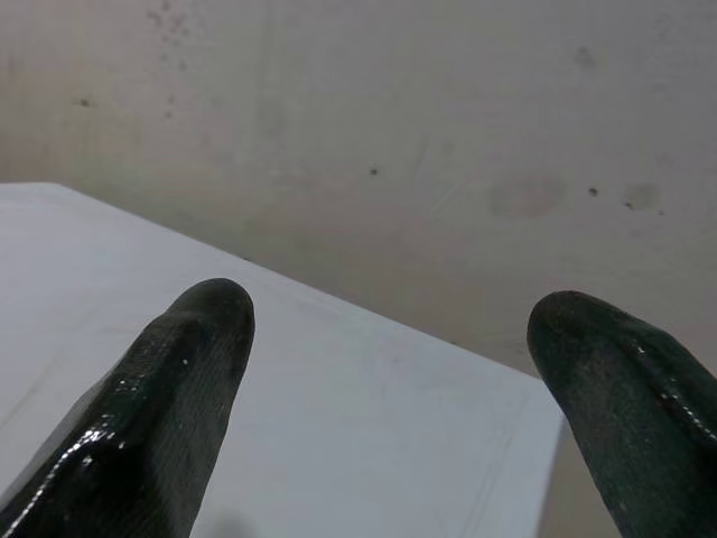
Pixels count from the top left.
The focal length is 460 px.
Q: Let me know the depth of the spot at column 441, row 388. Measure in cm. Use a full sentence.
A: In this image, the depth of the spot at column 441, row 388 is roughly 34.6 cm.
Q: From the camera, how far is the spot at column 310, row 161? Measure in cm. Use a full sentence.
A: From the look of it, the spot at column 310, row 161 is 58.5 cm from the camera.
Q: Is the camera closer to the spot at column 465, row 209 than to the spot at column 292, row 113?
A: yep
Q: The spot at column 548, row 174 or the spot at column 164, row 390: which one is farther away from the camera? Use a full sentence.
A: Given the spot at column 548, row 174 and the spot at column 164, row 390, the farther one from the lens is the spot at column 548, row 174.
